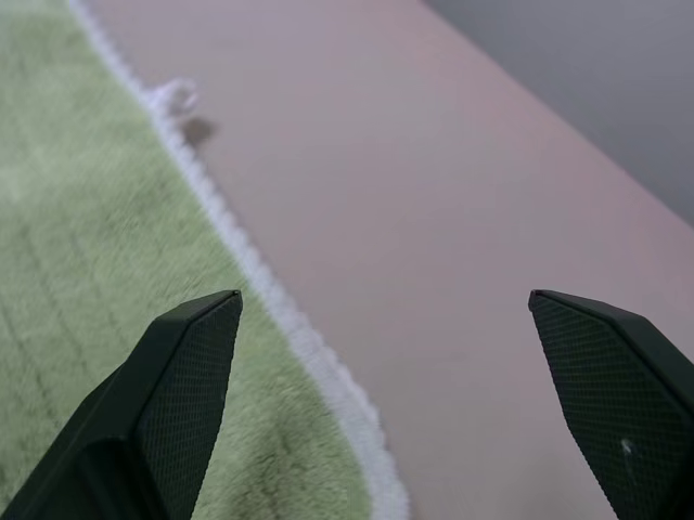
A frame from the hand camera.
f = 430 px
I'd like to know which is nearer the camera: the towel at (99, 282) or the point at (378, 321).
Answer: the towel at (99, 282)
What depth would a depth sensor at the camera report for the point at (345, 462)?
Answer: 13.4 cm
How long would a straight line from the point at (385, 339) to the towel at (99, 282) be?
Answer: 10.7 cm
